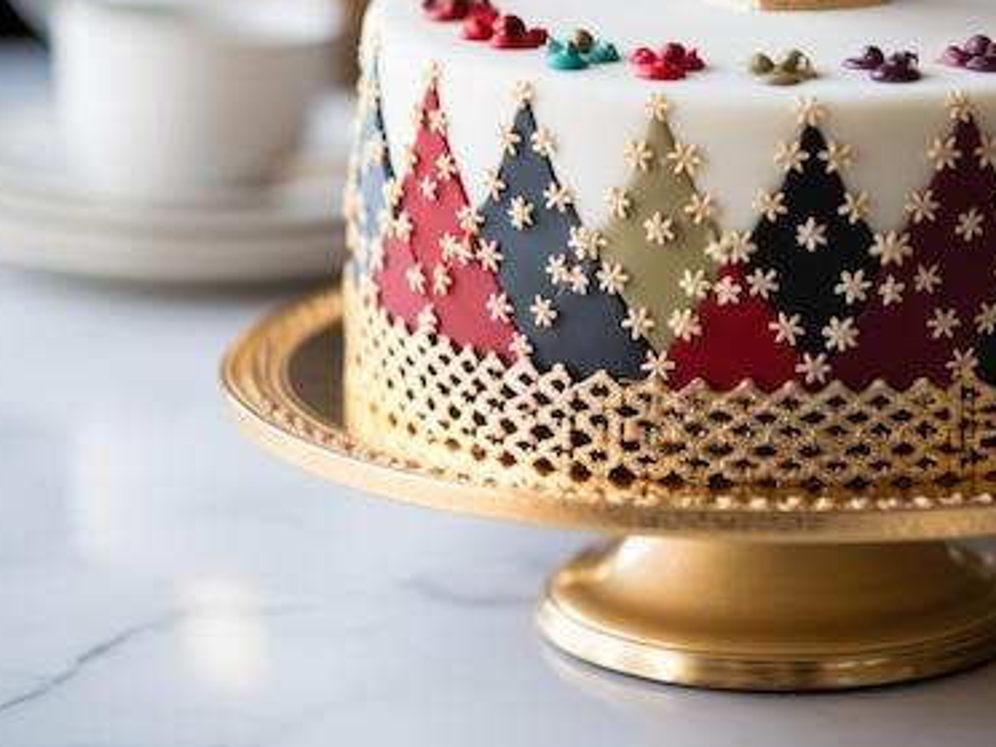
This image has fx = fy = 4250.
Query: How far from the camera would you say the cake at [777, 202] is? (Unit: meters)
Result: Roughly 1.071 meters from the viewpoint.
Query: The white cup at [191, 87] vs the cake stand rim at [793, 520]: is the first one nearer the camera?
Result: no
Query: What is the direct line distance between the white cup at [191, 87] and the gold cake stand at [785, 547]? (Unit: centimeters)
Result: About 39.5 centimeters.
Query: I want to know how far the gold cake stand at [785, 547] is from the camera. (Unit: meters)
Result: It's 1.132 meters away.
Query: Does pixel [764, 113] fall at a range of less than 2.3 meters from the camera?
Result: yes
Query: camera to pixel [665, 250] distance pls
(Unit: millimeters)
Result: Approximately 1080 millimeters.
